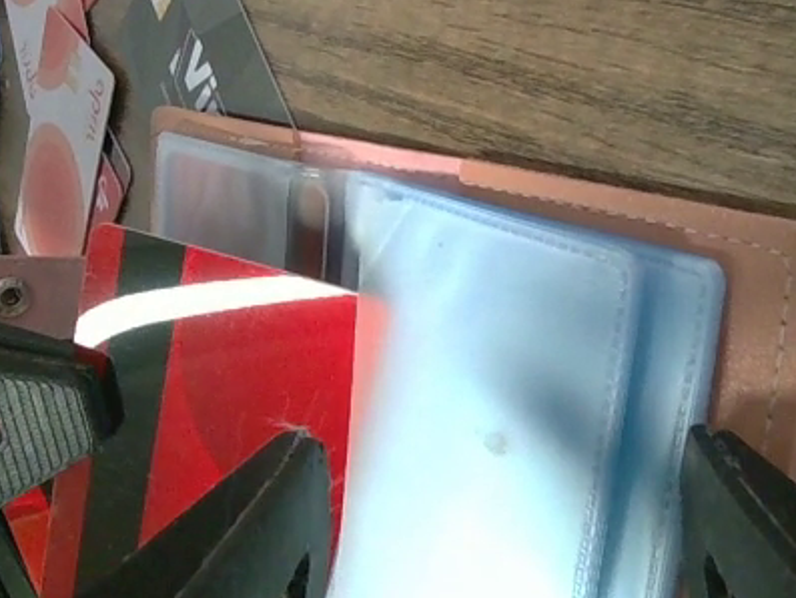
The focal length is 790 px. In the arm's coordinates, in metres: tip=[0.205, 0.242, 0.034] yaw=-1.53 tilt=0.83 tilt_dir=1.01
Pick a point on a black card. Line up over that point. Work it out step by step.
Black card: at (189, 45)
Where the gripper would land: (575, 450)
Offset right in the image ≈ -0.119 m
Offset up in the image ≈ 0.070 m
Image right, in the arm's axes = (cos(yaw), sin(yaw)) = (cos(-1.53), sin(-1.53)) = (0.041, -0.999)
Image up, in the arm's axes = (-sin(yaw), cos(yaw)) = (0.999, 0.041)
Move = offset right × image right + offset up × image up = -0.119 × (0.041, -0.999) + 0.070 × (0.999, 0.041) = (0.065, 0.122) m
New position = tip + move = (0.205, 0.242) + (0.065, 0.122) = (0.270, 0.364) m
Distance to move = √(0.065² + 0.122²) = 0.138 m
Already lined up (within 0.02 m)? 0.138 ≥ 0.02, so no
